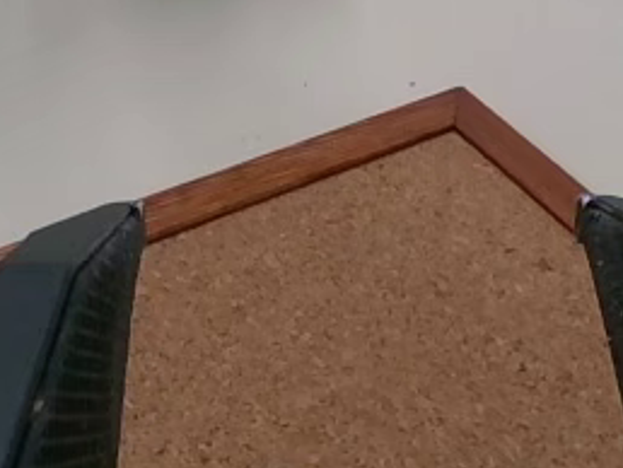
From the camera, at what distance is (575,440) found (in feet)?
0.809

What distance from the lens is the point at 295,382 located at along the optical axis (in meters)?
0.254

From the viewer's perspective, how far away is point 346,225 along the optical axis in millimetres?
298

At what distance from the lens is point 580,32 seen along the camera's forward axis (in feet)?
1.346

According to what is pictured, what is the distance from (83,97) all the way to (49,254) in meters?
0.286

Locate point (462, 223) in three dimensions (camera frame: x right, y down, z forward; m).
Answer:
(0.047, -0.004, 0.301)

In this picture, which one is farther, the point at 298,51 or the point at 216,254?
the point at 298,51

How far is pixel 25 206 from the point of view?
0.307 metres

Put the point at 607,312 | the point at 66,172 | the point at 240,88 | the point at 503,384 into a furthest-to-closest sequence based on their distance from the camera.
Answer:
the point at 240,88
the point at 66,172
the point at 503,384
the point at 607,312

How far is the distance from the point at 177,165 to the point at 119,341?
0.243 m

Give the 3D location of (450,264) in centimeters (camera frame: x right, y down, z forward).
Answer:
(4.1, 0.9, 28.9)

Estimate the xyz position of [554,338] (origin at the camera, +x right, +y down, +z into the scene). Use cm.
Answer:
(6.7, 2.9, 27.0)

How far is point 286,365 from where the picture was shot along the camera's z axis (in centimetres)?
25.7

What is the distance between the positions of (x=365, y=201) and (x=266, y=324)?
2.38 inches

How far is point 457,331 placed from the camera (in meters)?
0.270

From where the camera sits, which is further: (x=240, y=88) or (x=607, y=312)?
(x=240, y=88)

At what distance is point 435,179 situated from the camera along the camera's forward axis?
12.47 inches

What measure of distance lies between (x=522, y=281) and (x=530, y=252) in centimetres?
1.3

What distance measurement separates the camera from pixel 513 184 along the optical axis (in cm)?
31.7

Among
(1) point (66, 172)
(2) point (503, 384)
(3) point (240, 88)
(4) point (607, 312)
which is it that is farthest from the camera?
(3) point (240, 88)

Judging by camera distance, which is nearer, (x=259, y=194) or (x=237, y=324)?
(x=237, y=324)

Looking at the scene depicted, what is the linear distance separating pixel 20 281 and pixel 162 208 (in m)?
0.221
